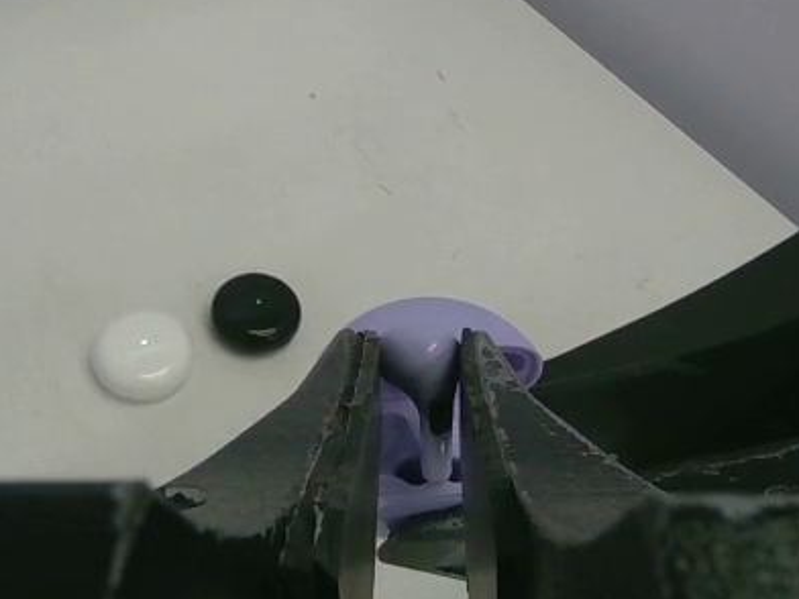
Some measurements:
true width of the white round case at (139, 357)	4.8 cm
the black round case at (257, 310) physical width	4.8 cm
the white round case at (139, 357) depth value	39.7 cm
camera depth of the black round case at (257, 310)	43.2 cm
